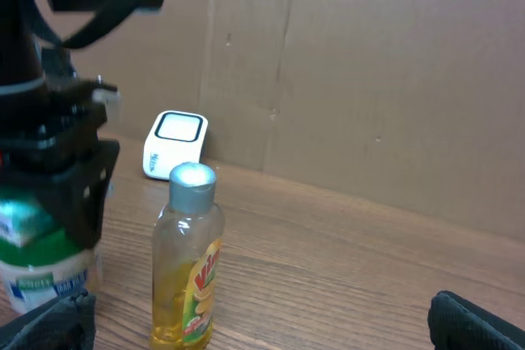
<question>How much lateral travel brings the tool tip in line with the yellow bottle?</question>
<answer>Left: 56 mm</answer>
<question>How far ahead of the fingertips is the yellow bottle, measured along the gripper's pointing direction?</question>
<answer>114 mm</answer>
